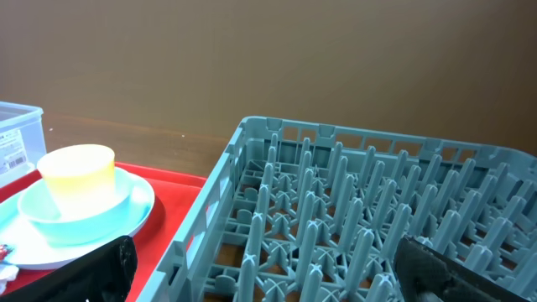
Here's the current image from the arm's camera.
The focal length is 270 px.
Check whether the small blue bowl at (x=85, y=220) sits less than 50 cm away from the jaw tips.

yes

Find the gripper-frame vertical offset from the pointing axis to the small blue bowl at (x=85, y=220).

11.8 cm down

